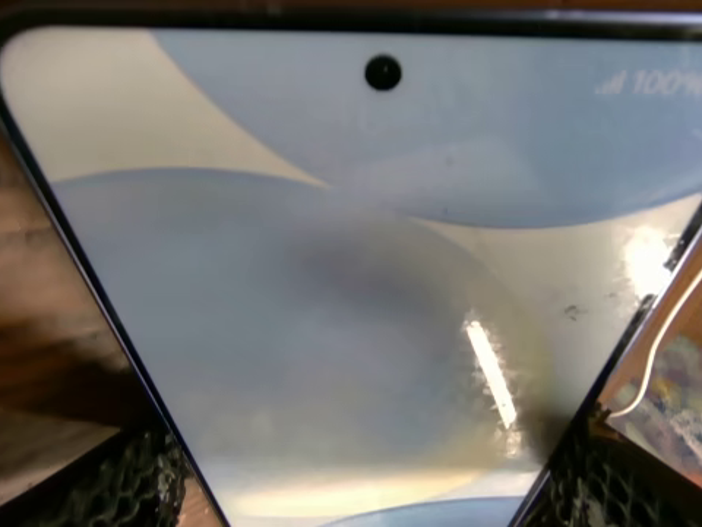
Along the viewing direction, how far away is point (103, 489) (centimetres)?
The camera is 6.8 centimetres from point (103, 489).
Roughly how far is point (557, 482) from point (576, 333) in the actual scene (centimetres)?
Estimated: 4.2 centimetres.
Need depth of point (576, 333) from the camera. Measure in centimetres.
It's 6.9 centimetres away.
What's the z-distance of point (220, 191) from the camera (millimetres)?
Estimated at 57 millimetres.
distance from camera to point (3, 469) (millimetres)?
It's 81 millimetres away.
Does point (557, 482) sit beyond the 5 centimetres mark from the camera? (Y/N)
Y
